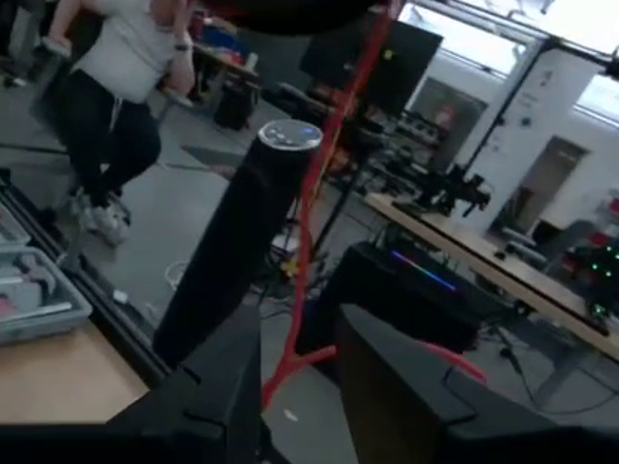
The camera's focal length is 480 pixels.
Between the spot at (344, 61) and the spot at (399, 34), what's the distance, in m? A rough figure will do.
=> The distance is about 0.3 m.
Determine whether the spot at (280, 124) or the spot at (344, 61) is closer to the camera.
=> The spot at (280, 124) is closer to the camera.
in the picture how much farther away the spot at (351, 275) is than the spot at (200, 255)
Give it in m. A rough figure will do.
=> Around 1.1 m, I think.
